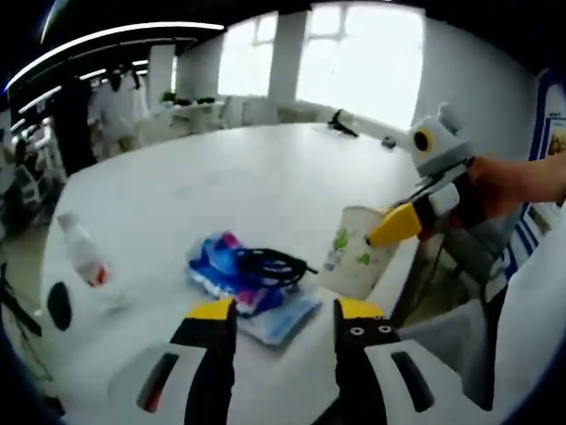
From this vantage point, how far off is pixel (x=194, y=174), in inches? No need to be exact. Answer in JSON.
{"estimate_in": 24}
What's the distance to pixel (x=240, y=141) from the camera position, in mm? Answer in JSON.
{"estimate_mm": 964}
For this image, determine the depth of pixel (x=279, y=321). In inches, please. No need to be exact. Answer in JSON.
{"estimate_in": 9}
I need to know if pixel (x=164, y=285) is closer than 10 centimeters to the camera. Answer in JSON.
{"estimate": false}
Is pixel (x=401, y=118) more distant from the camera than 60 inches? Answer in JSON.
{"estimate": true}
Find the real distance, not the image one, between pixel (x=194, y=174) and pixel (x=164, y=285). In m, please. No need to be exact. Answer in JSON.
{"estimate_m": 0.43}
